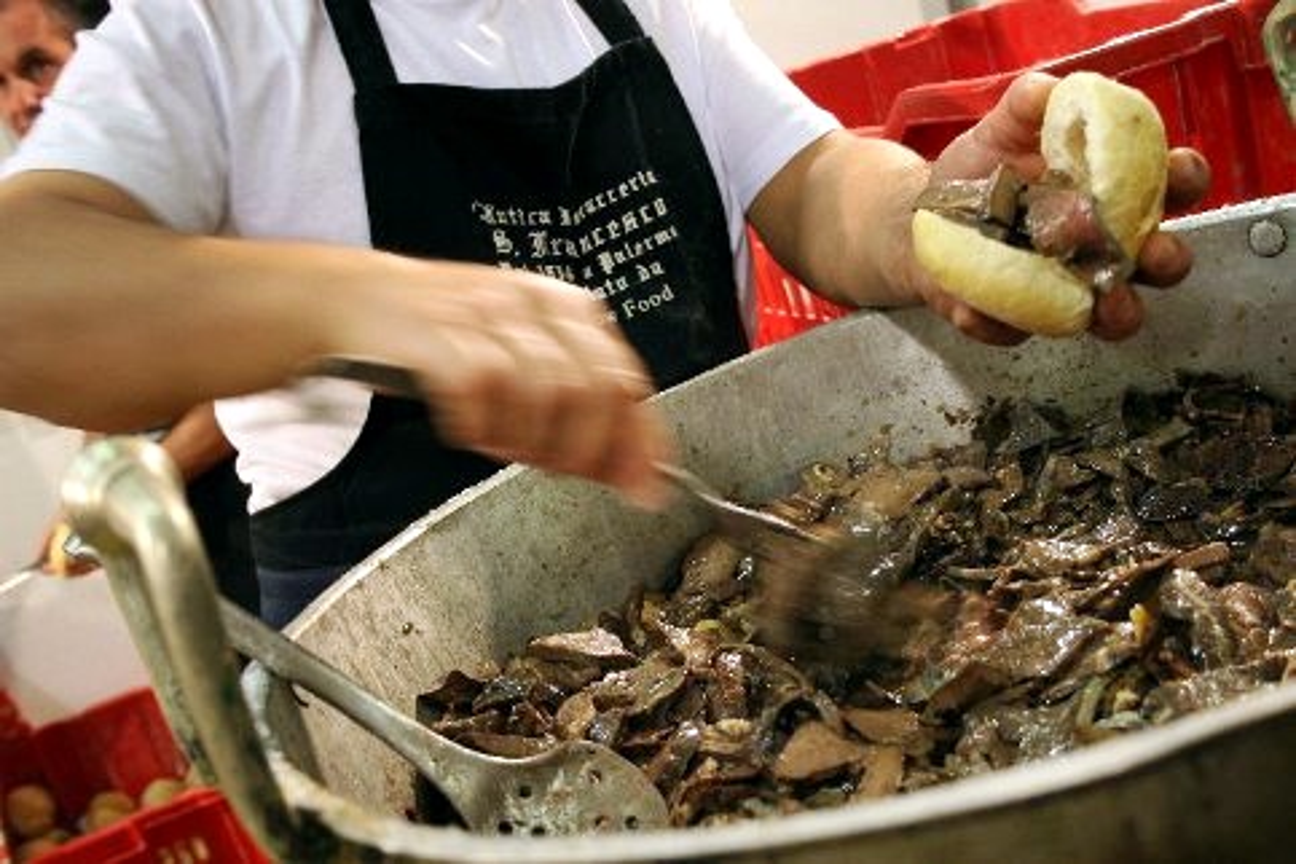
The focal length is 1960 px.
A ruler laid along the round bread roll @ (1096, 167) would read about 13 centimeters.
